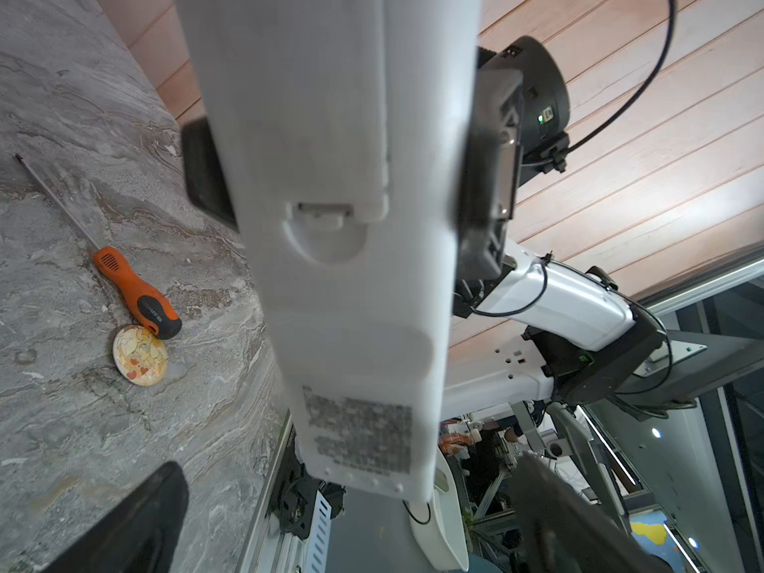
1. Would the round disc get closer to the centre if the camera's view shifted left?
yes
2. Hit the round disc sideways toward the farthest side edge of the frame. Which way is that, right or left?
right
